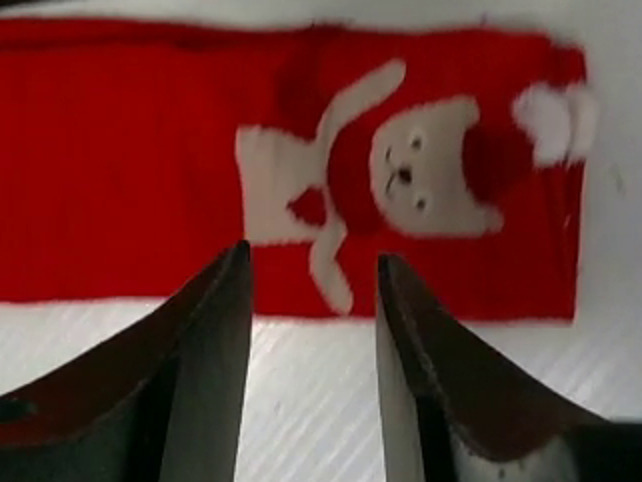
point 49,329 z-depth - 0.257 m
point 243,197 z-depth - 0.229 m
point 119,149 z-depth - 0.234 m
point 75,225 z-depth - 0.241 m
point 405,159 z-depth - 0.220 m
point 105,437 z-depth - 0.064 m
